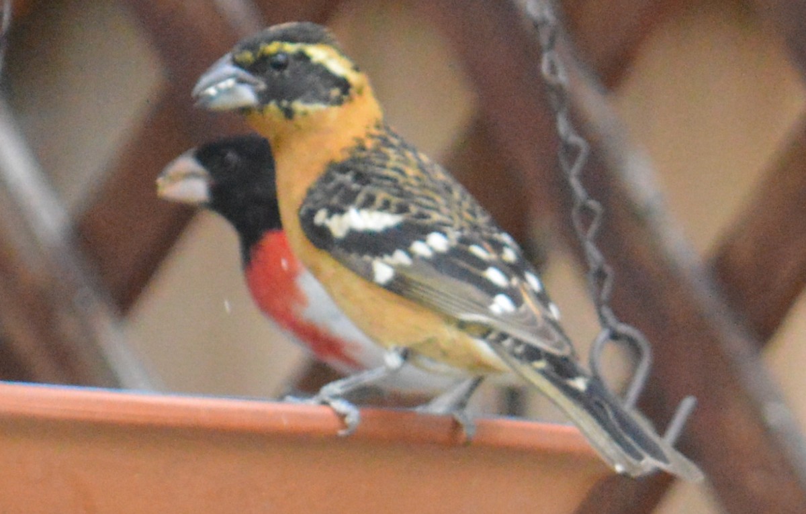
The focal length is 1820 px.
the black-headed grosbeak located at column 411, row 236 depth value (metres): 0.505
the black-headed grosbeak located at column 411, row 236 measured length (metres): 0.175
